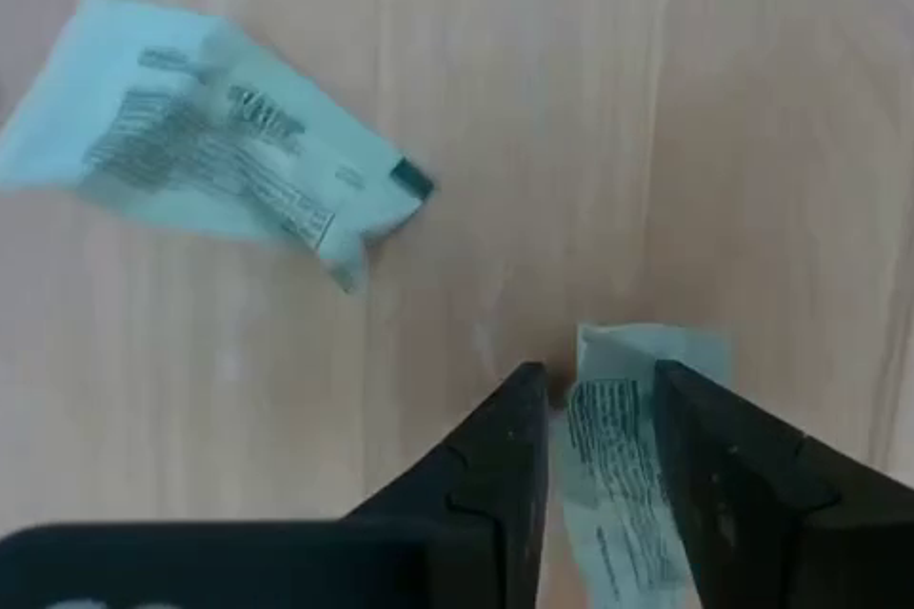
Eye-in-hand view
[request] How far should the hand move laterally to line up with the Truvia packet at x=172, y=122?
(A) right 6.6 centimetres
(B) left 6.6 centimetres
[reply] B
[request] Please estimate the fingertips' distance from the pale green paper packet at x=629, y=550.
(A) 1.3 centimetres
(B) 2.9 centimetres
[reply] B
